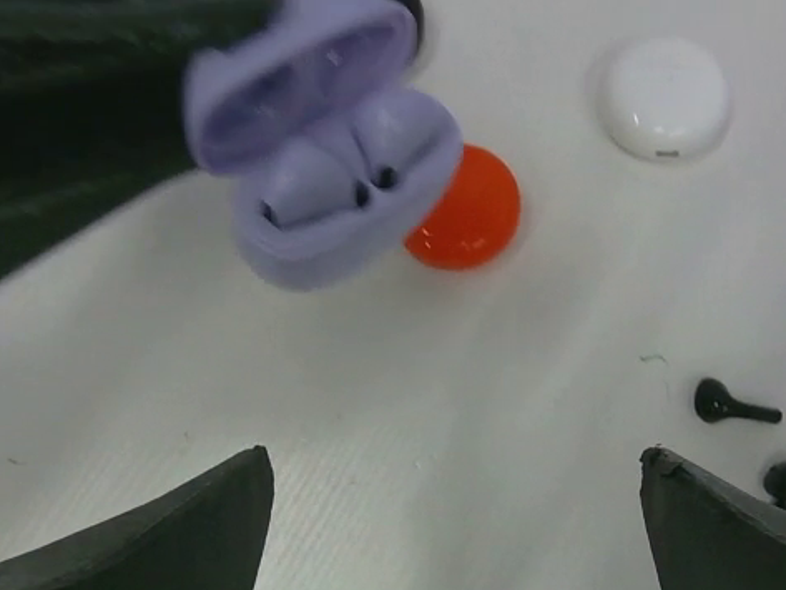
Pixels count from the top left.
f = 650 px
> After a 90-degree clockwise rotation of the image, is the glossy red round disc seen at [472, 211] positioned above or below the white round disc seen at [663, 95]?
Above.
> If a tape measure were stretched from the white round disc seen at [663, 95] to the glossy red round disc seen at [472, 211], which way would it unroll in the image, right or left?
Left.
